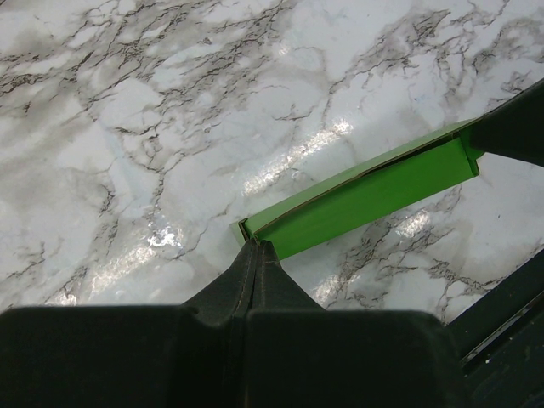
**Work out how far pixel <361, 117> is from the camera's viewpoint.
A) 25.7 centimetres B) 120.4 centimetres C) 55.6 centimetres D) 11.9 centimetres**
A

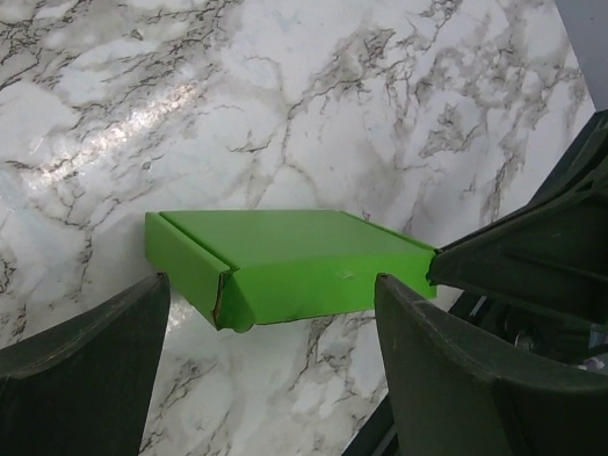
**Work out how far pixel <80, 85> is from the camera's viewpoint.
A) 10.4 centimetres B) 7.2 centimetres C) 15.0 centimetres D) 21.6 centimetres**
D

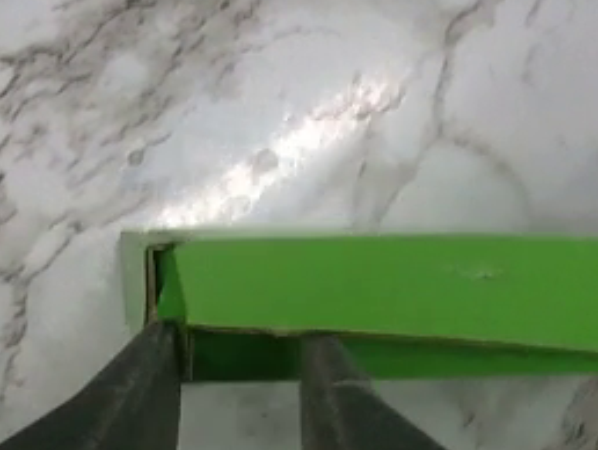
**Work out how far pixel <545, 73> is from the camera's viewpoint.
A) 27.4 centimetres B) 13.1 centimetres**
A

